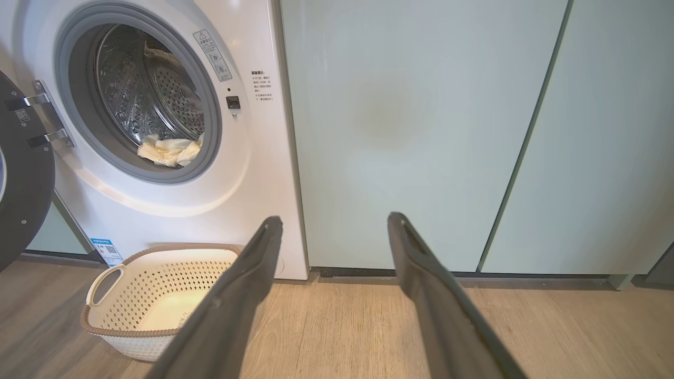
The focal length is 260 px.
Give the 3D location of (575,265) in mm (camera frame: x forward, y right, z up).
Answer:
(594, 576, -184)

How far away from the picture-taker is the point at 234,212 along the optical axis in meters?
0.574

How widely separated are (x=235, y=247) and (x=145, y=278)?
0.244 meters

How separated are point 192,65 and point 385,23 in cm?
32.3

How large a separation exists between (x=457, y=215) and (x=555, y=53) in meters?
0.322

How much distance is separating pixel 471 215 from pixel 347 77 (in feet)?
1.246

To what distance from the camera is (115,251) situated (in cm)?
68.8

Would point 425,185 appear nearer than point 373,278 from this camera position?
Yes

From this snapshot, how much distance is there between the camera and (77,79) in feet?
1.562

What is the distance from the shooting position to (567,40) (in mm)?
370

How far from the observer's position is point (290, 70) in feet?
1.354

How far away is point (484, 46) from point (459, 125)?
0.123 m

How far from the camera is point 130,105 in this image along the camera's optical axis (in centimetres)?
61.1

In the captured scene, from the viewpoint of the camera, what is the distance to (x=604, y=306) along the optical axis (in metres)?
0.615

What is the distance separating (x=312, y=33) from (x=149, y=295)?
2.333 ft

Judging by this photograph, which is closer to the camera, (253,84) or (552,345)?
(253,84)

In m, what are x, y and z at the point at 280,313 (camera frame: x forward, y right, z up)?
(0.627, -0.135, -0.307)

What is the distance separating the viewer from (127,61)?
0.588 meters

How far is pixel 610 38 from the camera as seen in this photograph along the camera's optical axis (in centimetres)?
36.3

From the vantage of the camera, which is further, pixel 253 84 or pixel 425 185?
pixel 425 185

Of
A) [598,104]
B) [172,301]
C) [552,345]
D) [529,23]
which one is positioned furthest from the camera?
[172,301]

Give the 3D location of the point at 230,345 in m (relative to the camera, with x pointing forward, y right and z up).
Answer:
(0.063, -0.026, -0.039)

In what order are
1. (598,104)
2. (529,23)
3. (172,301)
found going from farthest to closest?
(172,301), (598,104), (529,23)
